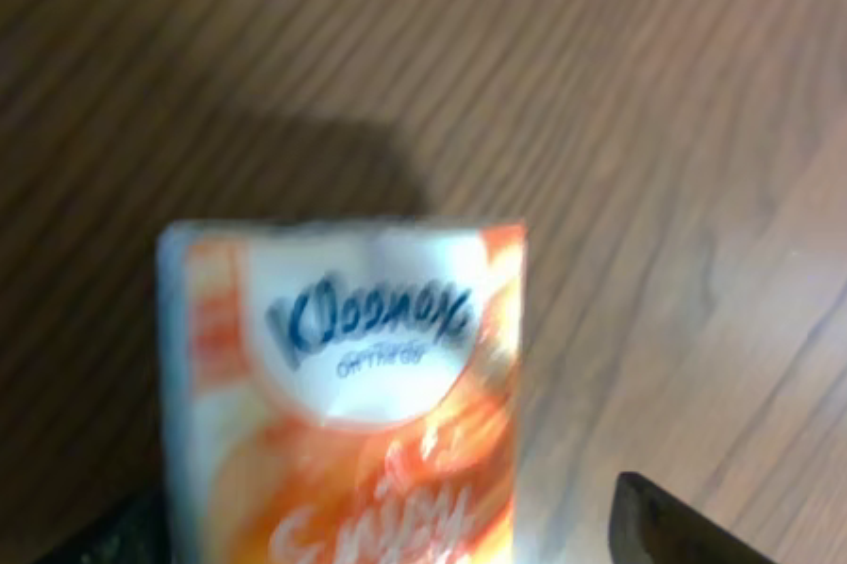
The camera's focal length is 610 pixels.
Question: To point the jaws dead-on at the orange-and-white packet at pixel (340, 323), how much should they move horizontally and vertically in the gripper frame? Give it in millimetres.
Answer: Left by 5 mm, up by 38 mm.

Question: How much distance separates the camera from the orange-and-white packet at pixel (340, 323)? Give it in millimetres.
Answer: 77 mm.

